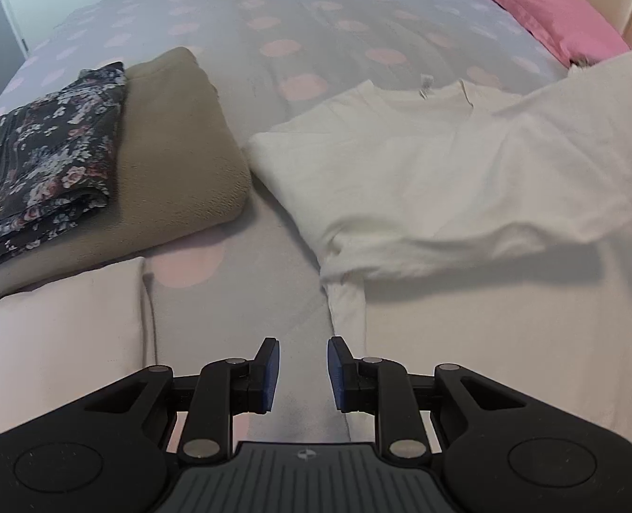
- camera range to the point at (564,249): 318mm
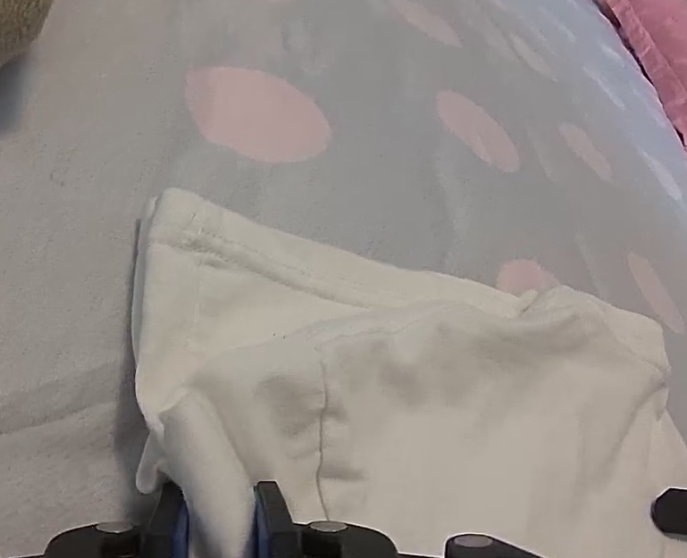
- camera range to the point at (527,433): 228mm
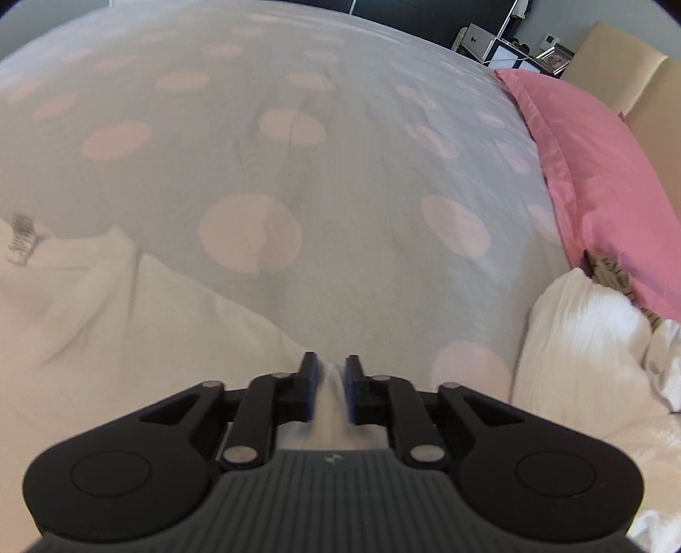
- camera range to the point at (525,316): 237mm
